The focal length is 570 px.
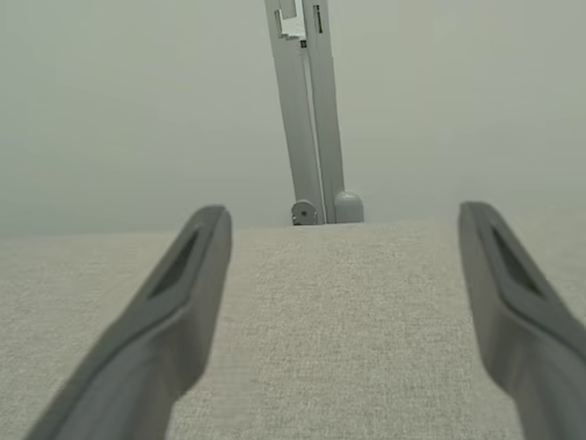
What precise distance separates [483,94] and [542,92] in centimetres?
7.3

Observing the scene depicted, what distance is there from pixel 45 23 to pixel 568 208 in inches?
26.30

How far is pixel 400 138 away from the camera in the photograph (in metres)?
0.763

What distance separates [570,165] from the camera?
0.738 m

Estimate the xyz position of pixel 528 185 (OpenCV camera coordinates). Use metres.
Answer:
(0.321, -0.047, 0.760)

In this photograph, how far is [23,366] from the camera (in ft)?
1.188

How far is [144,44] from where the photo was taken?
0.743 meters

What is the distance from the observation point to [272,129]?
77.6cm

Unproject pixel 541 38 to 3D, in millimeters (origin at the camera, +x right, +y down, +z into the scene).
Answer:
(305, -222, 671)

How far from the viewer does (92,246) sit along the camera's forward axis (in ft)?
1.673

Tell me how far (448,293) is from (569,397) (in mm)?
307

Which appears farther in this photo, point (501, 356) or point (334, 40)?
point (334, 40)

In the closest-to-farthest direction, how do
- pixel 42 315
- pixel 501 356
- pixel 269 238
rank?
pixel 501 356 → pixel 42 315 → pixel 269 238

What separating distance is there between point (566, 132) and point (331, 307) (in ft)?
1.667

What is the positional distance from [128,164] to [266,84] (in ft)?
0.781

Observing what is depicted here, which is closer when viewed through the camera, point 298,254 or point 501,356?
point 501,356

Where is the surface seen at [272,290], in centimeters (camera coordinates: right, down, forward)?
(-1.3, 4.8, 39.7)

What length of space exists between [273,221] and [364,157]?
165mm

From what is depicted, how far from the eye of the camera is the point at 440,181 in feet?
2.564

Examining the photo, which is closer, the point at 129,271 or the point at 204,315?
the point at 204,315

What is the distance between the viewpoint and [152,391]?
7.8cm

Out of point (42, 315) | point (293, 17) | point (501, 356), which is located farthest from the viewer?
point (293, 17)

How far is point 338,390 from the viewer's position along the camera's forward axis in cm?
30.7
